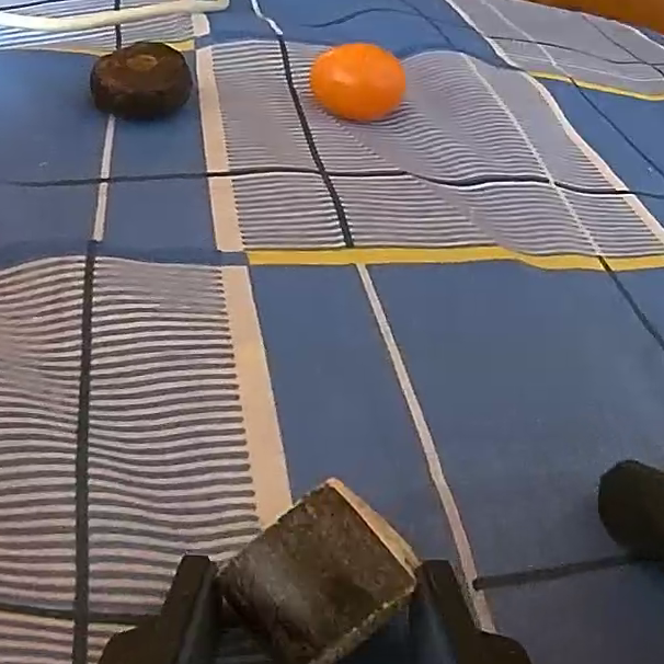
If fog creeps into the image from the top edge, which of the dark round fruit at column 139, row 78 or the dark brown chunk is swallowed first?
the dark round fruit
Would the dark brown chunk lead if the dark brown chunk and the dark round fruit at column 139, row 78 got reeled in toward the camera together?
yes
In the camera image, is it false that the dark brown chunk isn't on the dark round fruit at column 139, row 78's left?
no
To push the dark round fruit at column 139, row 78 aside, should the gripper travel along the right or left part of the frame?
left
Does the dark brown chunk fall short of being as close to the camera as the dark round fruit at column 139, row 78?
no
